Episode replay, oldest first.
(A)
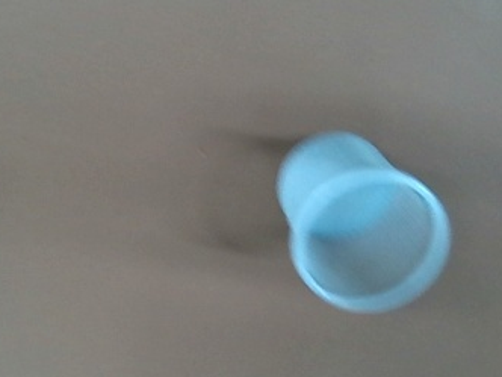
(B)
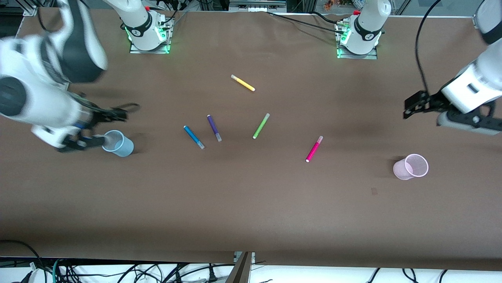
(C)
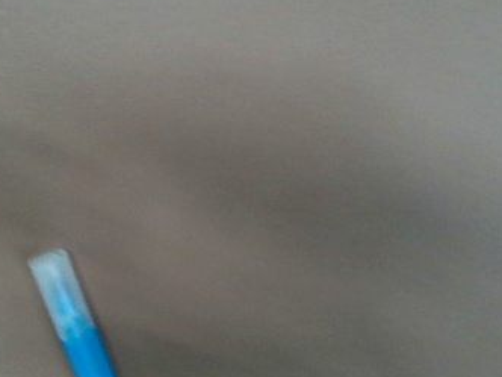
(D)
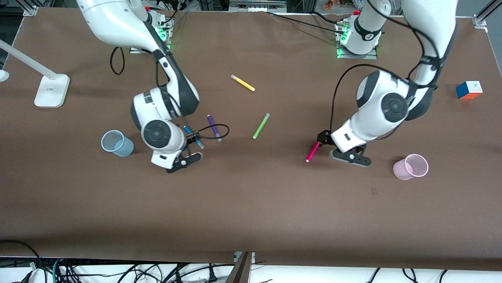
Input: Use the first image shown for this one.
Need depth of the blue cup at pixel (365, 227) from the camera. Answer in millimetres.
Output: ~445 mm
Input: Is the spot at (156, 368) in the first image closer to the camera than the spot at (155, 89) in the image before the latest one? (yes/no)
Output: no
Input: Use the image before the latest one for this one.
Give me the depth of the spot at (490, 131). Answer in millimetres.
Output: ~227 mm
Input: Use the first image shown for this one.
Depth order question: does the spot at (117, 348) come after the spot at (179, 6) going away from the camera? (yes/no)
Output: yes
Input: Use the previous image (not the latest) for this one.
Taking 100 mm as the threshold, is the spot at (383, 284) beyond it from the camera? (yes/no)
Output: yes
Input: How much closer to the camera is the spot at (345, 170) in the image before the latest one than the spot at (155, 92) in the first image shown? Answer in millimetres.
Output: 172 mm
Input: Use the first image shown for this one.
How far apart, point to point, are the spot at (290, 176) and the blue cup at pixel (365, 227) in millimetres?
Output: ~79 mm
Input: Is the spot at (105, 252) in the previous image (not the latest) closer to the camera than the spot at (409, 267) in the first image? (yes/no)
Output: yes
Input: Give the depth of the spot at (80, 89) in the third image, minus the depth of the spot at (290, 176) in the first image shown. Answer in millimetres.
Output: -195 mm
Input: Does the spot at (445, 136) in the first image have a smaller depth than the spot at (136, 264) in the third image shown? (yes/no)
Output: no
